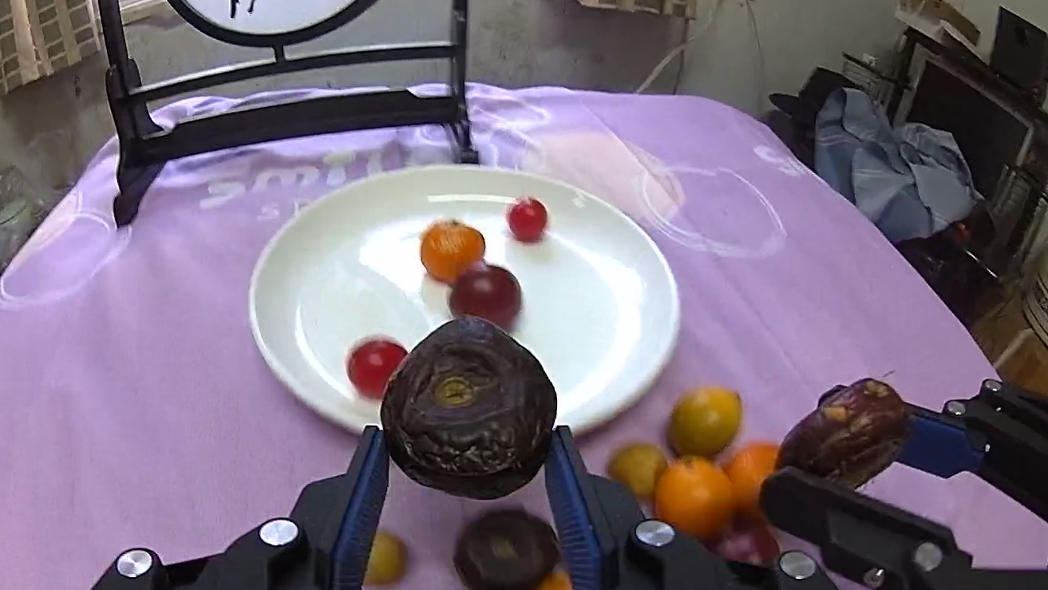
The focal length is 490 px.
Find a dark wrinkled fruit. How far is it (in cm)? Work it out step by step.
Location: (468, 407)
Edge pixels: (403, 361), (538, 470)
Span in the image = sqrt((538 - 403)**2 + (470 - 361)**2) = 174 px
Real span ~ 4.3 cm
Distance = focal length * real span / span in the image = 490 * 4.3 / 174 = 12.1 cm
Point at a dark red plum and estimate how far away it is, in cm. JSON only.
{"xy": [484, 295], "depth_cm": 26.0}
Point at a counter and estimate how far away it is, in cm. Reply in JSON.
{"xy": [97, 401], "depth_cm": 23.5}
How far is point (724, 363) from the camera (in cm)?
27.9
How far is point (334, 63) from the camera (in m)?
0.401
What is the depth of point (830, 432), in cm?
8.9
